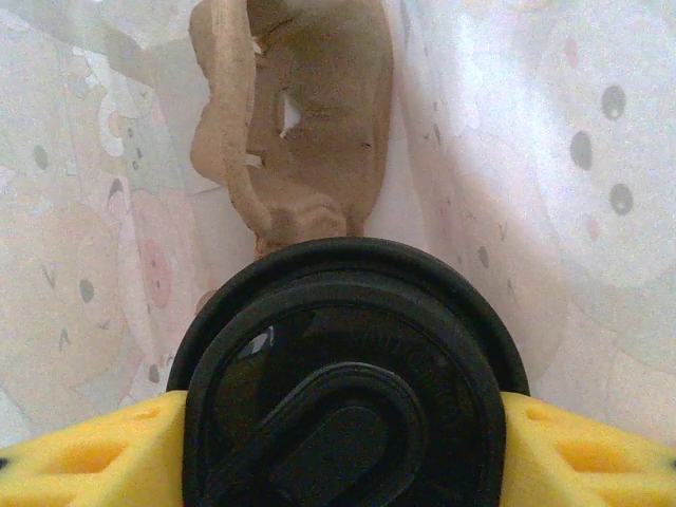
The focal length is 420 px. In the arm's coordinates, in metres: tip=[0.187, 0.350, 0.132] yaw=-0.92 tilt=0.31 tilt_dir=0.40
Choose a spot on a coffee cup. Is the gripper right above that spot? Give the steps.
Coffee cup: at (343, 339)
Going straight down, the gripper lands at: (339, 415)
Offset right in the picture ≈ 0.000 m
Offset up in the picture ≈ 0.019 m
Picture right, in the arm's axes = (cos(yaw), sin(yaw)) = (cos(-0.92), sin(-0.92)) = (0.606, -0.796)
Picture up, in the arm's axes = (-sin(yaw), cos(yaw)) = (0.796, 0.606)
Move = offset right · picture right + offset up · picture up = 0.000 · (0.606, -0.796) + 0.019 · (0.796, 0.606) = (0.015, 0.012) m
Goal = tip + move = (0.187, 0.350) + (0.015, 0.012) = (0.202, 0.362) m
Distance to move = √(0.015² + 0.012²) = 0.019 m
Lined up (within 0.02 m)? 0.019 < 0.02, so yes
